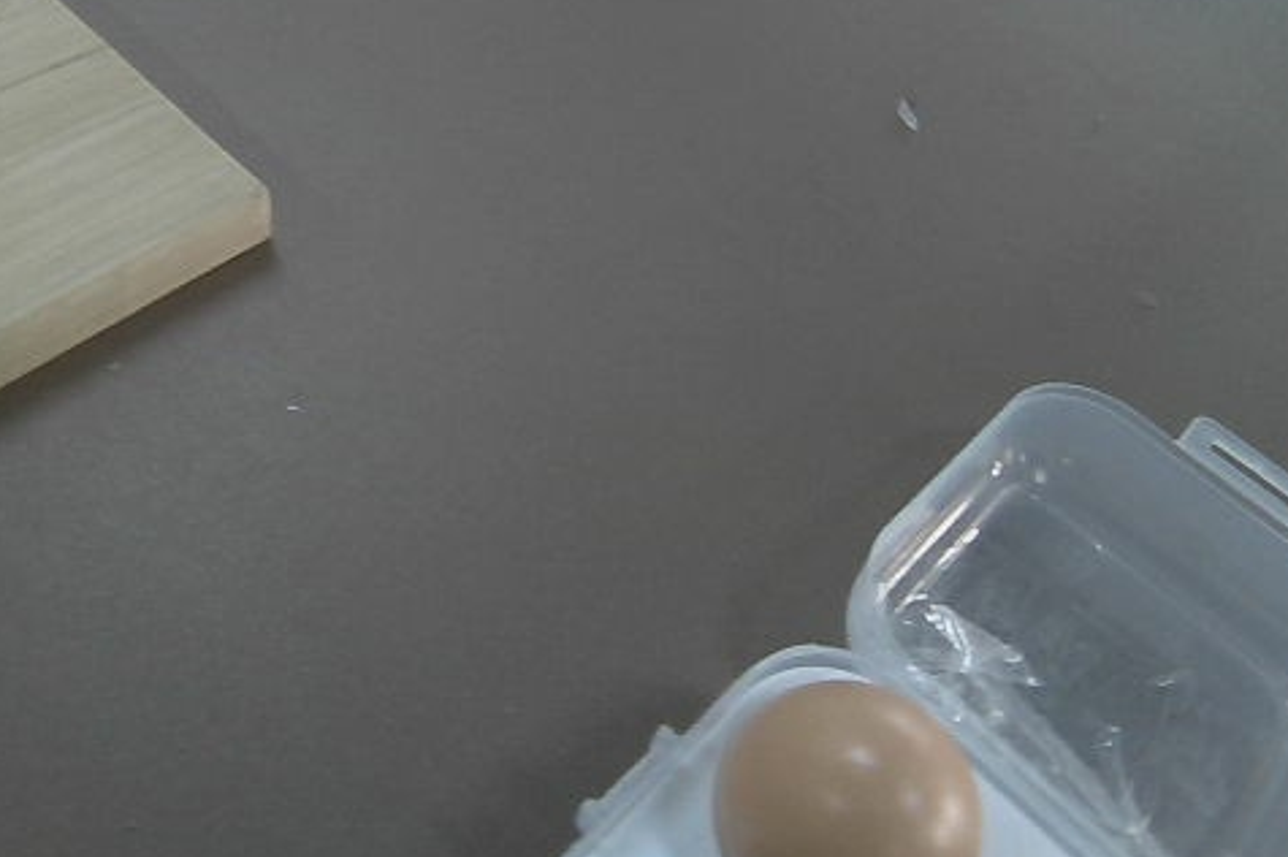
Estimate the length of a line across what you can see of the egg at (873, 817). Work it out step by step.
Real span ≈ 4.2 cm
Edge pixels: (714, 817), (980, 817)
Apparent span = 980 - 714 = 266 px
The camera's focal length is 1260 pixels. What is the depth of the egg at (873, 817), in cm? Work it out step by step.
Distance from the camera = focal length * real span / apparent span = 1260 * 4.2 / 266 = 19.9 cm
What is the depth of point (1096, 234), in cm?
38.0
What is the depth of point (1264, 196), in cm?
40.8
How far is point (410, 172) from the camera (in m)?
0.340
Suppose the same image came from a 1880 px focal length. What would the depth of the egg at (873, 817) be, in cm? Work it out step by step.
Distance from the camera = focal length * real span / apparent span = 1880 * 4.2 / 266 = 29.7 cm
